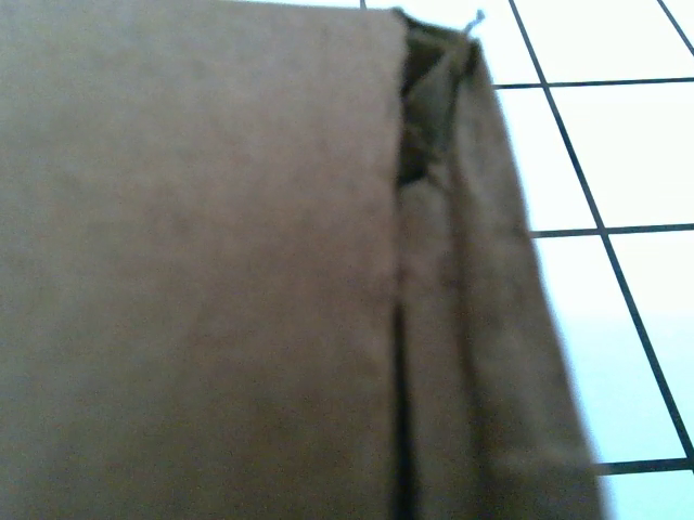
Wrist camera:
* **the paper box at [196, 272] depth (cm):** 19.3
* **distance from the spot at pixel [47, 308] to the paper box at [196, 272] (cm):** 6.5
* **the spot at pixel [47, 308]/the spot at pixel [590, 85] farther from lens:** spot at pixel [590, 85]
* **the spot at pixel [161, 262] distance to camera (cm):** 19.5
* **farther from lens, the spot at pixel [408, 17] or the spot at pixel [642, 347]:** spot at pixel [408, 17]
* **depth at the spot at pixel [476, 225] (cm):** 20.1
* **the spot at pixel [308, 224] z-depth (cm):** 20.4
